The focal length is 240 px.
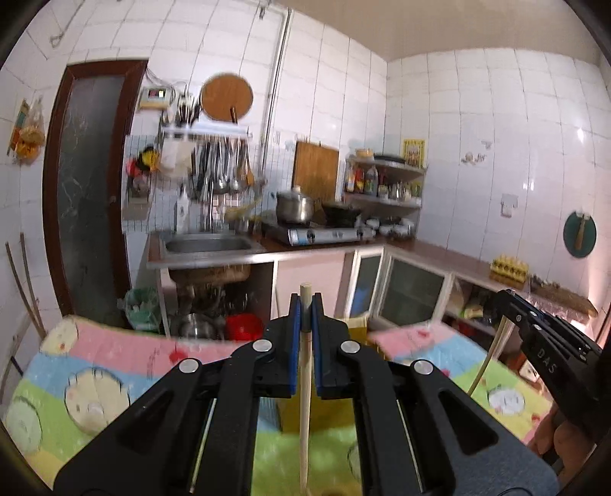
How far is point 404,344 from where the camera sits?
49.0cm

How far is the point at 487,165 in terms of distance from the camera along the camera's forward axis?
1.407 metres

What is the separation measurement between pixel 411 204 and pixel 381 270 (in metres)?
0.683

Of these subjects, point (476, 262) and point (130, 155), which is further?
point (476, 262)

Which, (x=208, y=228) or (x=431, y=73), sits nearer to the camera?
(x=208, y=228)

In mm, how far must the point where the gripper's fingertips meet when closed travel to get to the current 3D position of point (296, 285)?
1241

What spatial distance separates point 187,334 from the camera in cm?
109.1

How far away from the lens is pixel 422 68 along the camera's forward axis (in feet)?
5.547

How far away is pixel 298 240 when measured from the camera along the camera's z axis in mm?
1273

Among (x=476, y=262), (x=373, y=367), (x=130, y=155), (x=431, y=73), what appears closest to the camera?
(x=373, y=367)

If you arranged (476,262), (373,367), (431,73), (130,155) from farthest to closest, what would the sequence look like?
(431,73), (476,262), (130,155), (373,367)

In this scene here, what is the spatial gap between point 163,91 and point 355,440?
5.550 feet

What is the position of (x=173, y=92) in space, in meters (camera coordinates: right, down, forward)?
(-0.796, -0.909, 1.049)

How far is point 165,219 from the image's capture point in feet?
4.208

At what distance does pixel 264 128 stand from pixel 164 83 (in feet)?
2.569

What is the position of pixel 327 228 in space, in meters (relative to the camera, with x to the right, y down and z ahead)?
(0.137, -0.092, 1.465)

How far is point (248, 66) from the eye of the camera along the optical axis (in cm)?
128.6

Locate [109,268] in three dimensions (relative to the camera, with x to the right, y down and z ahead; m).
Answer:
(-1.254, 0.161, 1.122)

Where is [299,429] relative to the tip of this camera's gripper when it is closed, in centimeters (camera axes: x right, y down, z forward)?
(-0.9, 23.1, 12.9)

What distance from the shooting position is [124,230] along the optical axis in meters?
1.138

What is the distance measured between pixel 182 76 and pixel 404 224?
2.096 meters

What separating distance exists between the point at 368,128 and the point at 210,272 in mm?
1956

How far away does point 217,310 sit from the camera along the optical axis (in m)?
1.339

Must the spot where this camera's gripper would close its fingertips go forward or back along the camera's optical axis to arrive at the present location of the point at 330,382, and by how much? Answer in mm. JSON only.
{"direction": "back", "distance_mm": 67}

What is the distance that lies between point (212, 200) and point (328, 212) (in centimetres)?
78.4

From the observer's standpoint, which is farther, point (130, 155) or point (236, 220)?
point (236, 220)

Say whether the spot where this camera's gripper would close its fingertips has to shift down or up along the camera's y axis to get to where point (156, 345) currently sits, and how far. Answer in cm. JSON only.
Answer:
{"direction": "down", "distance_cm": 17.4}
